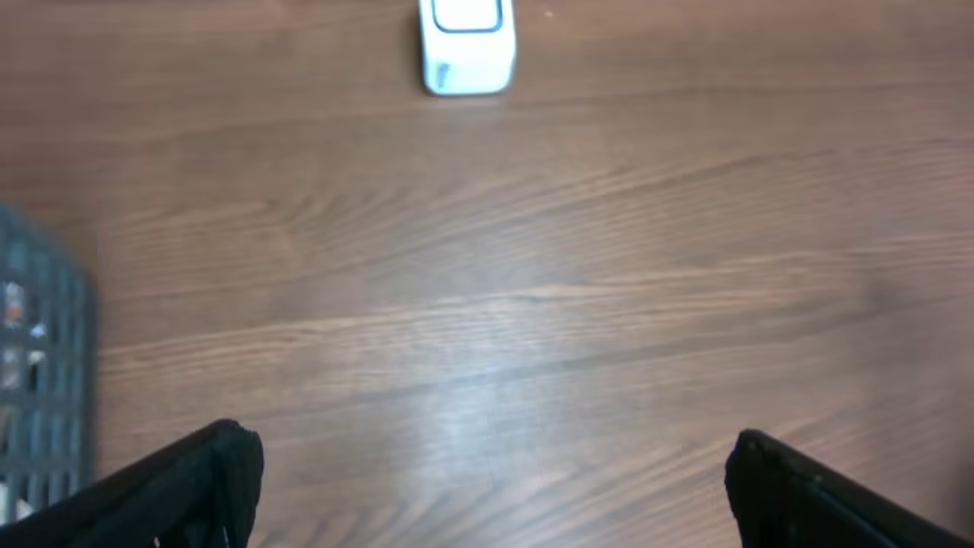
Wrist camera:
- How far apart are the fingertips and the grey basket located at <46, 288>?
[a] 38.0 centimeters
[b] 19.7 centimeters
- a
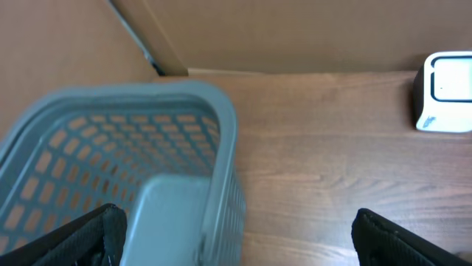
- How far apart are the fingertips and the grey basket located at <100, 137>?
[a] 21.8 centimeters
[b] 35.5 centimeters
- b
